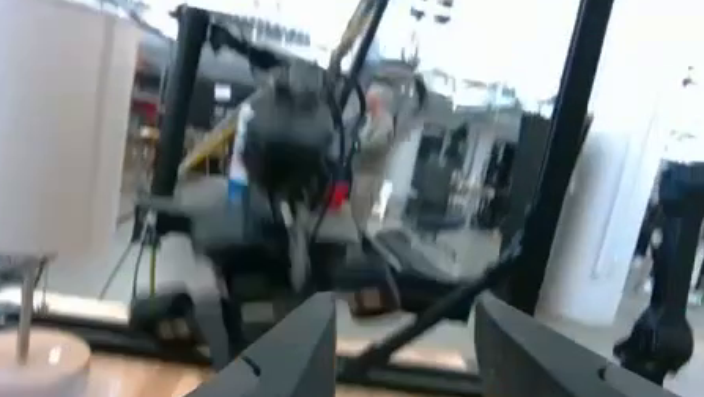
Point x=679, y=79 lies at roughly 12 feet from the camera.
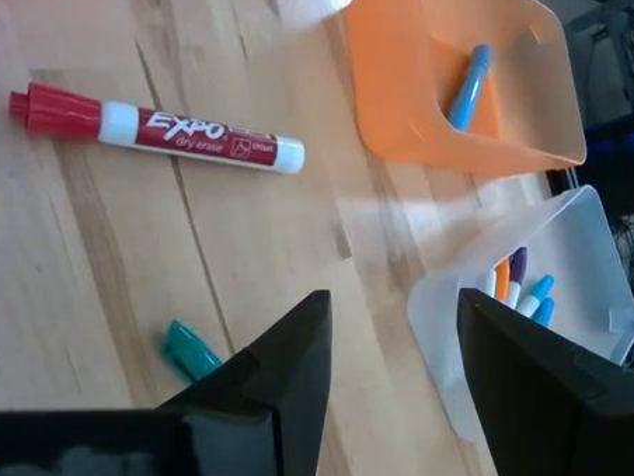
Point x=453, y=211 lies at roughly 1 foot from the camera.
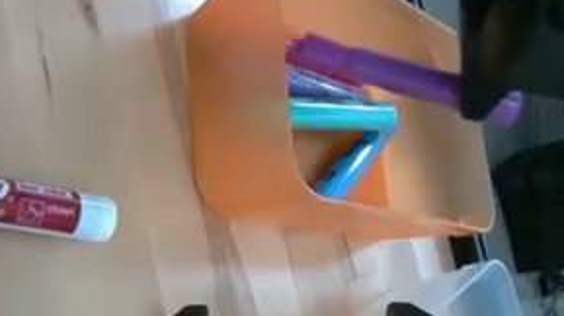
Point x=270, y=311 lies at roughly 1 foot from the camera.
